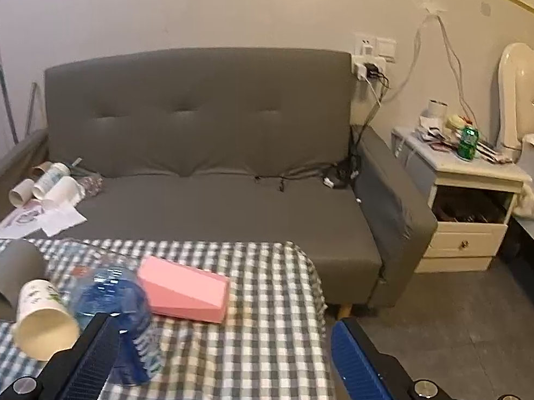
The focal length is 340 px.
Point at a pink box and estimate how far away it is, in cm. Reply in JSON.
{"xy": [186, 288], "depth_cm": 35.2}
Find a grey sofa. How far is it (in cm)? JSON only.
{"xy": [216, 170], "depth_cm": 117.2}
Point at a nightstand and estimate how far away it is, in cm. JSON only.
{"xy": [469, 202], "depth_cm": 116.8}
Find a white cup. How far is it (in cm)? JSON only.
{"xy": [45, 325], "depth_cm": 31.5}
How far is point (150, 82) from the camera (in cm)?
107.8
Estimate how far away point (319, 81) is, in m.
1.03
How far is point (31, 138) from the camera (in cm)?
116.4
